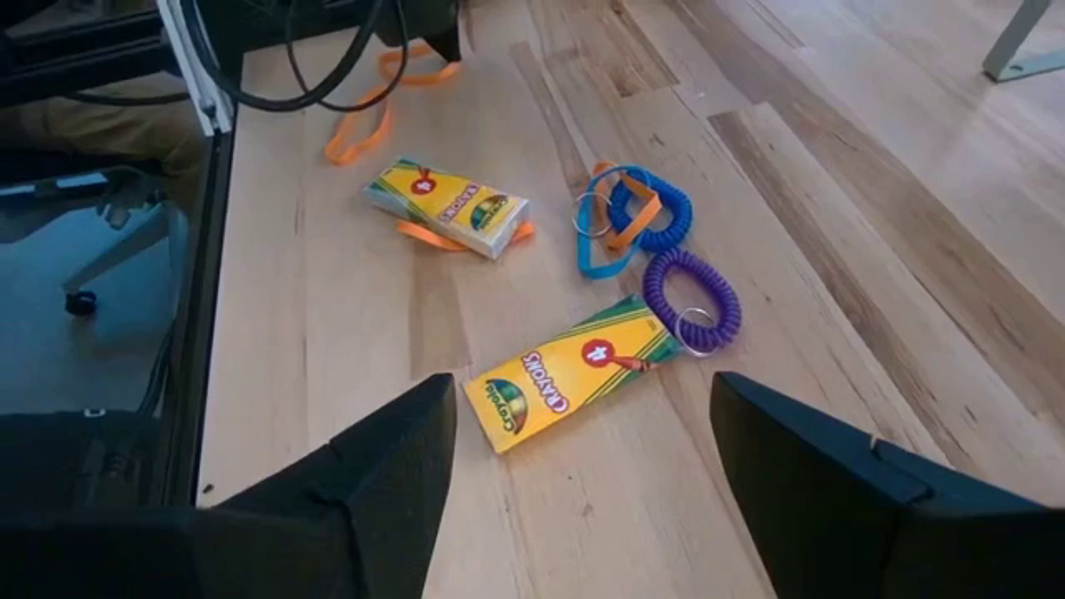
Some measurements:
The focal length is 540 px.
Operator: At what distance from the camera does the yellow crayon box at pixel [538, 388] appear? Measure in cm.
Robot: 24.1 centimeters
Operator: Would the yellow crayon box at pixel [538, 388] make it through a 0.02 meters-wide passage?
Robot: No
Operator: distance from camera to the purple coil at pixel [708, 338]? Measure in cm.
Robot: 25.6 centimeters
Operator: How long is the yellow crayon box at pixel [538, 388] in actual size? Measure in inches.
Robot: 3.7 inches
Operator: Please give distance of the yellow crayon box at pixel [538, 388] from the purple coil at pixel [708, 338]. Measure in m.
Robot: 0.085 meters
